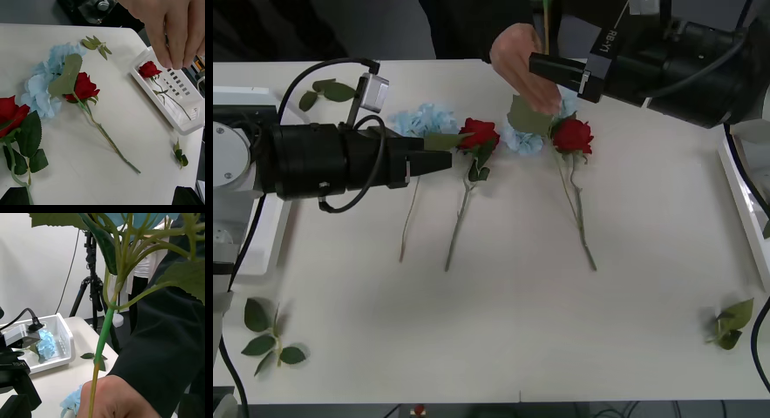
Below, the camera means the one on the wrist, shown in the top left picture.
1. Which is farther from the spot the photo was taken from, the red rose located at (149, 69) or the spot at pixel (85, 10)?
The spot at pixel (85, 10).
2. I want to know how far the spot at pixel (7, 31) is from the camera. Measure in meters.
0.412 meters.
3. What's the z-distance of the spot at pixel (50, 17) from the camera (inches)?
78.0 inches.
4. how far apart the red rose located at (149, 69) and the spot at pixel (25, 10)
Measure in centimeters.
168.4 centimeters.
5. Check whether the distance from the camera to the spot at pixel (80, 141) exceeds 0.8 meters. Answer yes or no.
No.
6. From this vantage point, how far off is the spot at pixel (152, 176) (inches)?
18.5 inches.
